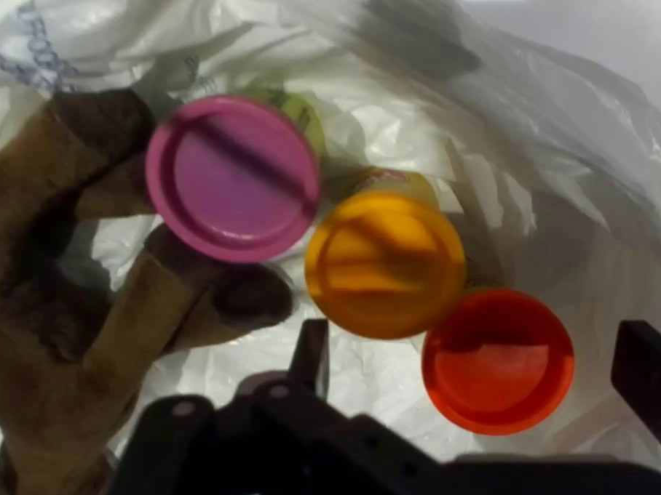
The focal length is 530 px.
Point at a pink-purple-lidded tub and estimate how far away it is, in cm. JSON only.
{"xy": [233, 178], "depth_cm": 16.0}
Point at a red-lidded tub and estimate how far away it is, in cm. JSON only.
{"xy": [497, 363], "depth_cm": 18.6}
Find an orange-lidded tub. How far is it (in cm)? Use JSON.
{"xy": [385, 264], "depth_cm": 17.0}
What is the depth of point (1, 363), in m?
0.19
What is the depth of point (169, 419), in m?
0.10
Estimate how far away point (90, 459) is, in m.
0.23
